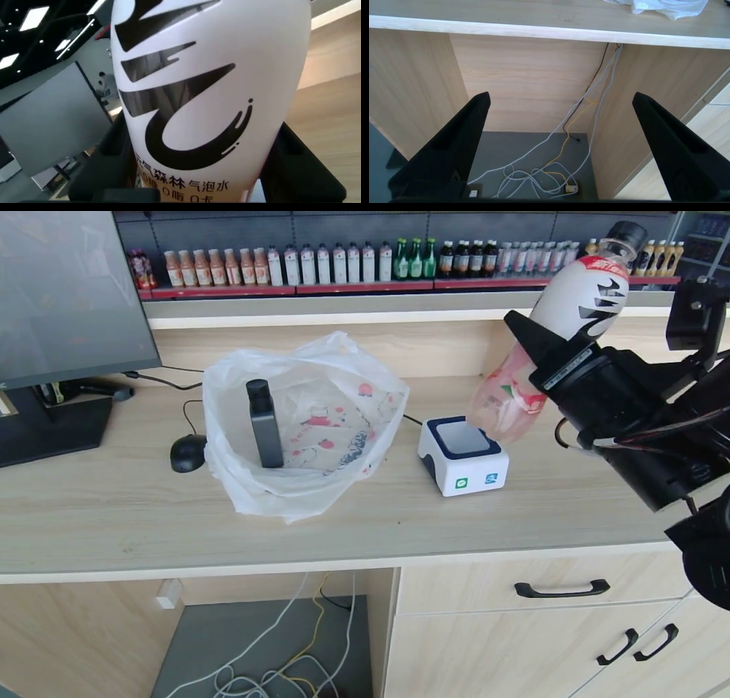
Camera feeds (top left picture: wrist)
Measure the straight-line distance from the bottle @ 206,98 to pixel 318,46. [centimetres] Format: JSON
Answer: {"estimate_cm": 46.9}
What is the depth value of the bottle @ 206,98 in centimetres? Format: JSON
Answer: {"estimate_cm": 6.0}
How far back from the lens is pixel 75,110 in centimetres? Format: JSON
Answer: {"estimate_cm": 69.9}
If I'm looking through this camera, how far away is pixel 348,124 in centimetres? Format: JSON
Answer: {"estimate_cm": 33.5}
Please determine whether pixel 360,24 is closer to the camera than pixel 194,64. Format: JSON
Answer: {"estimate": false}
